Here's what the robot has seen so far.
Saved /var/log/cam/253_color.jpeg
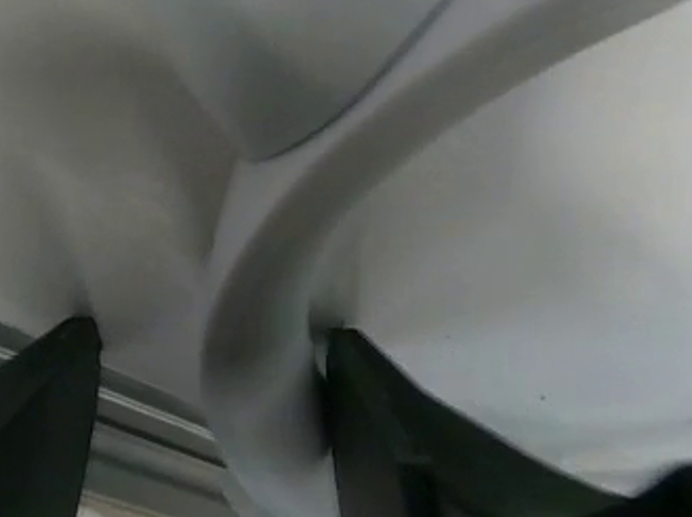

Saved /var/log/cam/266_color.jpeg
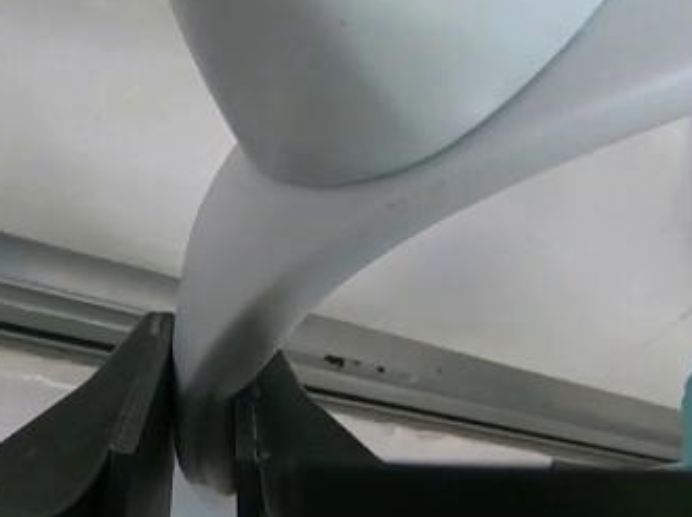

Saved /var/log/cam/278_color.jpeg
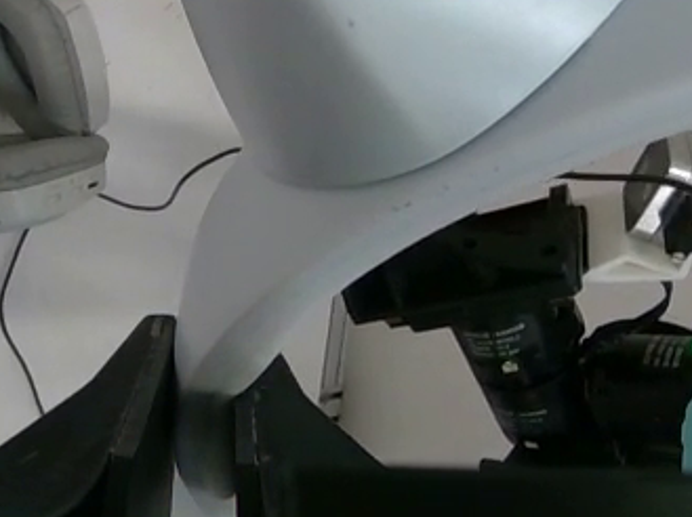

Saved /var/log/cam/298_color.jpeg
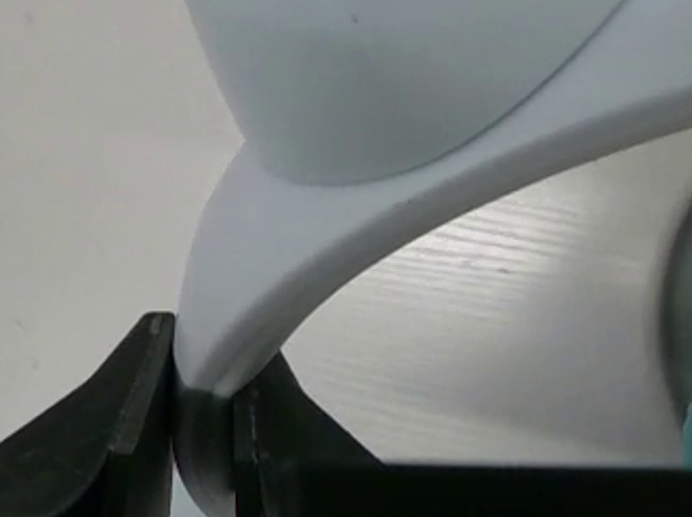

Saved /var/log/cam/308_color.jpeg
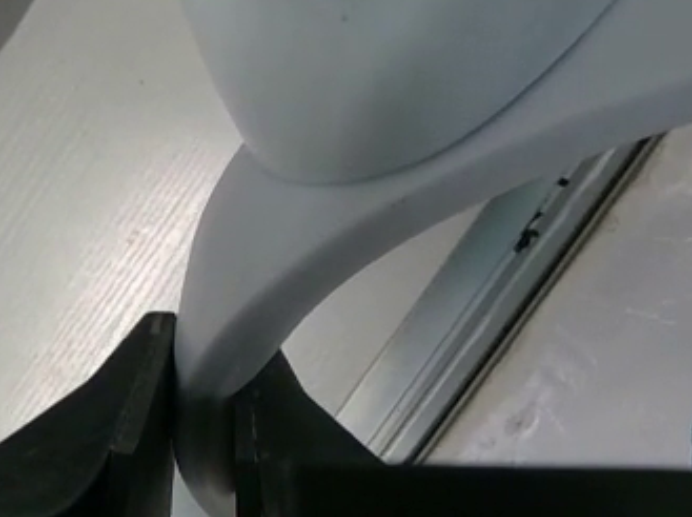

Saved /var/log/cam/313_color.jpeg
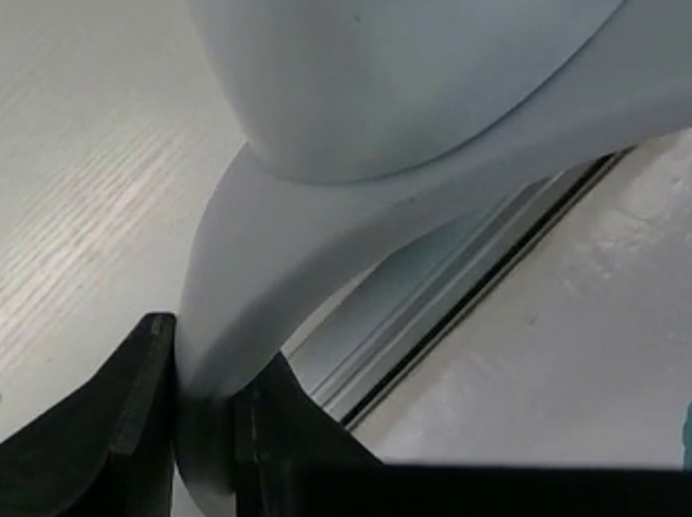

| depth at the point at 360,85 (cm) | 7.8 |
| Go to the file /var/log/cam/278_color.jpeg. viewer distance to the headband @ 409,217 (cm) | 9.3 |
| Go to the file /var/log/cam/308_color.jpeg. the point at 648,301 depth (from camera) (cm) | 36.9 |
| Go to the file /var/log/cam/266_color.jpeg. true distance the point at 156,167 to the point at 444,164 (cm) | 24.2 |
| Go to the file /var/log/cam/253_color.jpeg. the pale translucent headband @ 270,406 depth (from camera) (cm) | 13.9 |
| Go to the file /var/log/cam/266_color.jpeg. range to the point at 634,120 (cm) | 7.6 |
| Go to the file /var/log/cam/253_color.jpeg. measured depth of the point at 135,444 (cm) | 18.2 |
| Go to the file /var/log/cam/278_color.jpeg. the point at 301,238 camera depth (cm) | 10.3 |
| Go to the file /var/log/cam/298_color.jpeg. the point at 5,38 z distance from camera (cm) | 43.8 |
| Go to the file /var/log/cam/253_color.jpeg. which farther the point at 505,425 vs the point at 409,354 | point at 505,425 |
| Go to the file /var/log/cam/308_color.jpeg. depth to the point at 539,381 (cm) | 37.1 |
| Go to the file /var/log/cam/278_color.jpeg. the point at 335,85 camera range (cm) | 9.1 |
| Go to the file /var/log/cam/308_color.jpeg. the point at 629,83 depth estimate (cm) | 7.7 |
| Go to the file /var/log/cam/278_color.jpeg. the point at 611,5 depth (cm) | 8.5 |
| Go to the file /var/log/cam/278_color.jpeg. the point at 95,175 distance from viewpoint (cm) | 50.3 |
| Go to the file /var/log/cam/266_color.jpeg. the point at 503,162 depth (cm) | 8.0 |
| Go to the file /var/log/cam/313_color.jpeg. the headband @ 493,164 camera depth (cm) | 7.8 |
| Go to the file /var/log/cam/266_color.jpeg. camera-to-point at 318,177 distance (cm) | 9.2 |
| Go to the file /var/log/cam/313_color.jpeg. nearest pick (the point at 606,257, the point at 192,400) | point at 192,400 |
